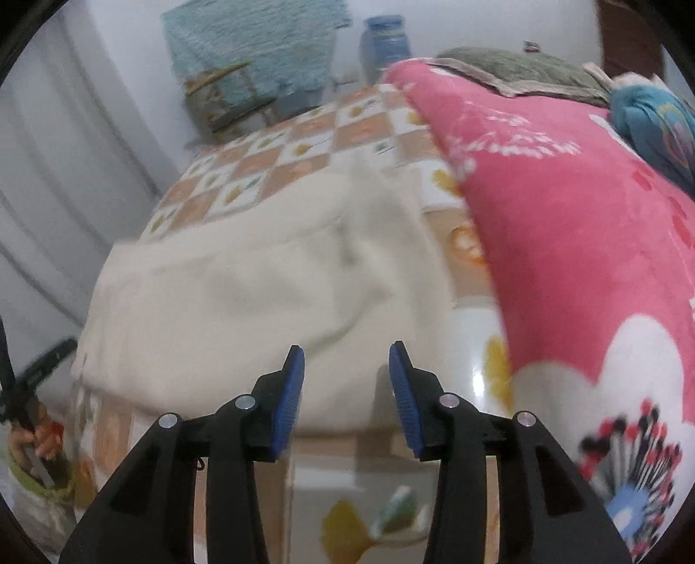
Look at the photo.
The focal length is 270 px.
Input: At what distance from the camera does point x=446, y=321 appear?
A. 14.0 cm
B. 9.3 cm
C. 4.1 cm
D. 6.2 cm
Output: A
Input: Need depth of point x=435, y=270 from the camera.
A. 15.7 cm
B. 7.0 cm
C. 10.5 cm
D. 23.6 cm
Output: A
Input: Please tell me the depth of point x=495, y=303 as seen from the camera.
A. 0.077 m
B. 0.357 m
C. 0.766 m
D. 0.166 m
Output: D
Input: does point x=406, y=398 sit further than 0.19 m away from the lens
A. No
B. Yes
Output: A
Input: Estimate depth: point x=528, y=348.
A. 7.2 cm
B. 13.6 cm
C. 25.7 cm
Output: B
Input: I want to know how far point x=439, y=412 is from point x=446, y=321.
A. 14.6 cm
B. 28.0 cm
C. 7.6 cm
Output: C
